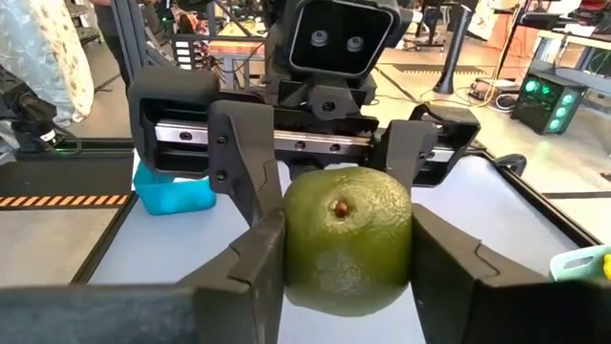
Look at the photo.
Question: Compare the depth of the spot at x=520, y=138 and the spot at x=126, y=311; which is closer to the camera?
Answer: spot at x=126, y=311

Question: Give the depth of the spot at x=323, y=205 relative to the camera. (in centimeters) No need to be exact. Number only.
Answer: 9

Question: The spot at x=529, y=68: less than 600 centimeters from camera? Answer yes or no.
Answer: Yes

